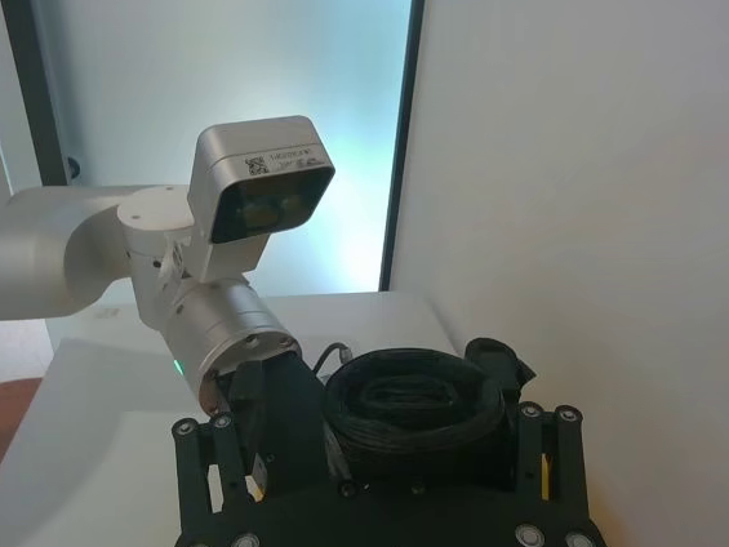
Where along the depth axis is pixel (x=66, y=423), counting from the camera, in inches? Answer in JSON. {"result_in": 20.1}
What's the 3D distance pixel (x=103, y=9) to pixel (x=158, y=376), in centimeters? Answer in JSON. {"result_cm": 55.2}
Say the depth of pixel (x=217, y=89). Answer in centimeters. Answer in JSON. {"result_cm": 82.6}
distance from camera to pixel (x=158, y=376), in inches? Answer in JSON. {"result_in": 22.7}
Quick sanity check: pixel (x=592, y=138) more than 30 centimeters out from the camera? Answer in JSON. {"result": true}
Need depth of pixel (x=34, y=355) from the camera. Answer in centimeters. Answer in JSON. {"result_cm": 116.9}
